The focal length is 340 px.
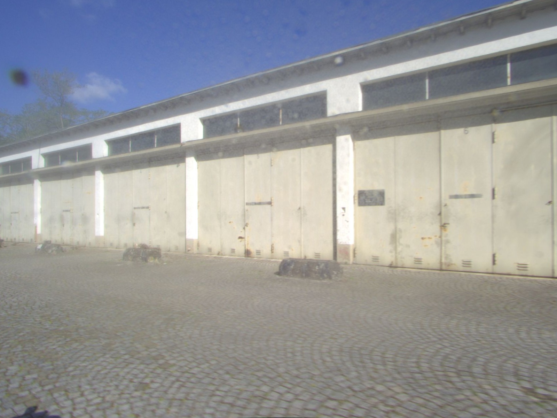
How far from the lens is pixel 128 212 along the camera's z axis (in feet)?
48.8

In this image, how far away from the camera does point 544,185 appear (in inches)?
286

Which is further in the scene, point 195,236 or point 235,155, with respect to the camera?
point 195,236

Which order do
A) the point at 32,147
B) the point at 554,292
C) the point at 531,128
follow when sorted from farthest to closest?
the point at 32,147 → the point at 531,128 → the point at 554,292

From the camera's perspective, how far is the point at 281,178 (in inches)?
423

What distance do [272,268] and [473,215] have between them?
5.11 m

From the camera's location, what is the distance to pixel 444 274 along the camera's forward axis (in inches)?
318

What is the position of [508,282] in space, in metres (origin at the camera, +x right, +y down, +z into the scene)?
(4.89, 1.50, 7.23)

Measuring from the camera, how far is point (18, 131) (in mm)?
51122

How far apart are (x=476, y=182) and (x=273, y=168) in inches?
222

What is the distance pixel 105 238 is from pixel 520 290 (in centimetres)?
1563

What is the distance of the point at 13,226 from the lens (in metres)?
21.0

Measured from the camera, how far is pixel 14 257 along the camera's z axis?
1271cm

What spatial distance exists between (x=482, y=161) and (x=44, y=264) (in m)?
12.6

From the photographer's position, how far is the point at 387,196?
8.96 m

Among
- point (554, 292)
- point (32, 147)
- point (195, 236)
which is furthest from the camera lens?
point (32, 147)

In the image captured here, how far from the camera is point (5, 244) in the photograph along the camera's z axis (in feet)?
57.6

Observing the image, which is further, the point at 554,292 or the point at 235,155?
the point at 235,155

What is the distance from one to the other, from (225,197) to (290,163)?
2.79 m

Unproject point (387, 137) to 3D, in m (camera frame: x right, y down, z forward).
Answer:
(2.87, -1.80, 9.01)

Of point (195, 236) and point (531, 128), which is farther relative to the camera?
point (195, 236)

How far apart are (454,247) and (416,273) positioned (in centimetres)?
108

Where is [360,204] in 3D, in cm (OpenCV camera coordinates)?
(225, -10, 938)
